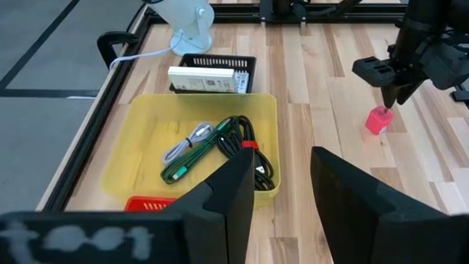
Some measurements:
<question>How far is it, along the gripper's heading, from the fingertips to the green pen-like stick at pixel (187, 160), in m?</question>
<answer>0.318 m</answer>
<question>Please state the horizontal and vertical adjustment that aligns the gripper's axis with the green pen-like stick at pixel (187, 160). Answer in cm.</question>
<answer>13.4 cm left and 18.3 cm down</answer>
